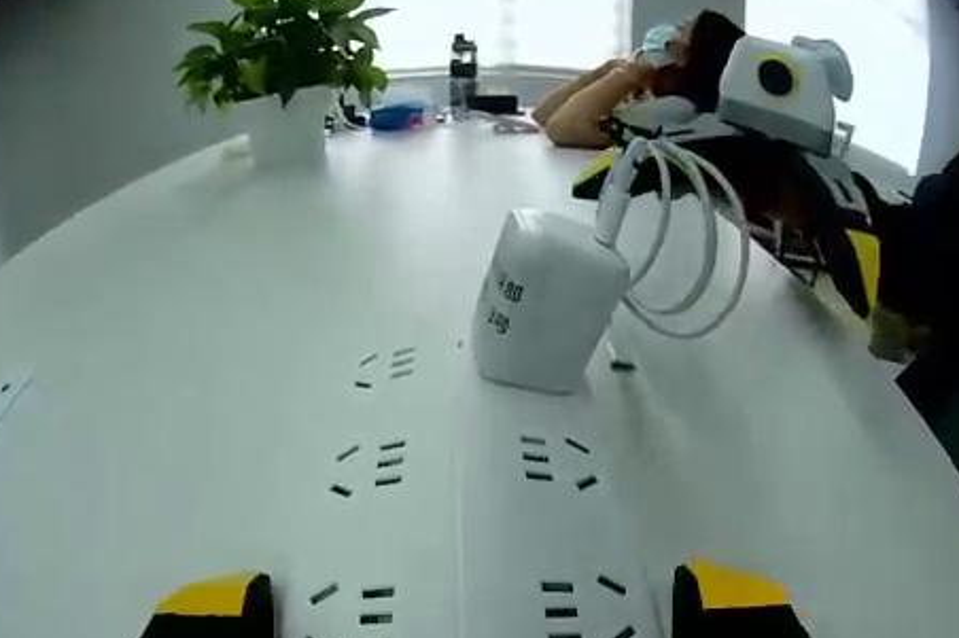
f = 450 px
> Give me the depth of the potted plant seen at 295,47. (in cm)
I'd estimate 52.3 centimetres.
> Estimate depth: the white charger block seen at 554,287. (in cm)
Close to 13.0 centimetres.
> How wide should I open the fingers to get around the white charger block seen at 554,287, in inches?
roughly 1.6 inches
